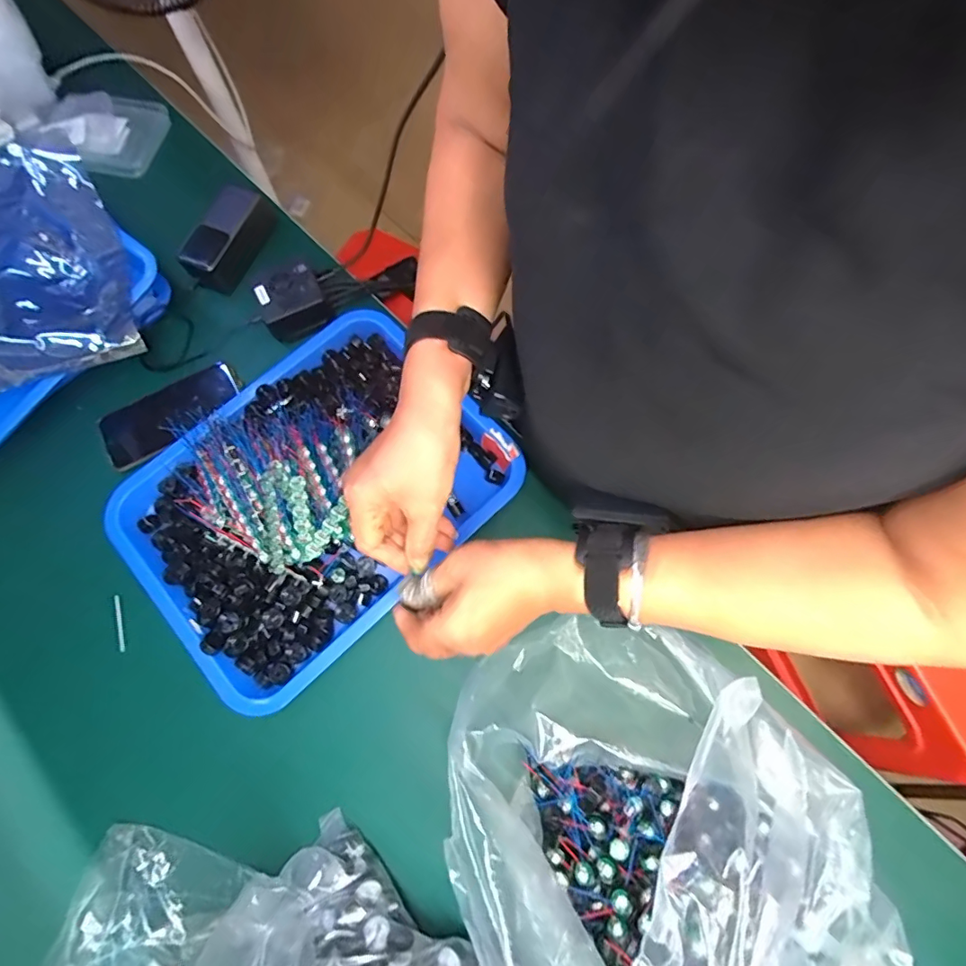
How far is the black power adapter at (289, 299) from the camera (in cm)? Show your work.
Edge pixels: (276, 272), (308, 336)
Physical size ≈ 8.8 cm
Size in pixels = √((308 - 276)² + (336 - 272)²) = 72 px
Focal length ≈ 510 px
Depth = focal length · physical size / size in pixels = 510 · 8.8 / 72 = 62.3 cm
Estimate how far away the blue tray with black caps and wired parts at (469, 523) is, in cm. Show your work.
Edge pixels: (189, 656), (472, 400)
Physical size ≈ 39.9 cm
Size in pixels = √((472 - 189)² + (656 - 400)²) = 382 px
Depth = focal length · physical size / size in pixels = 510 · 39.9 / 382 = 53.3 cm
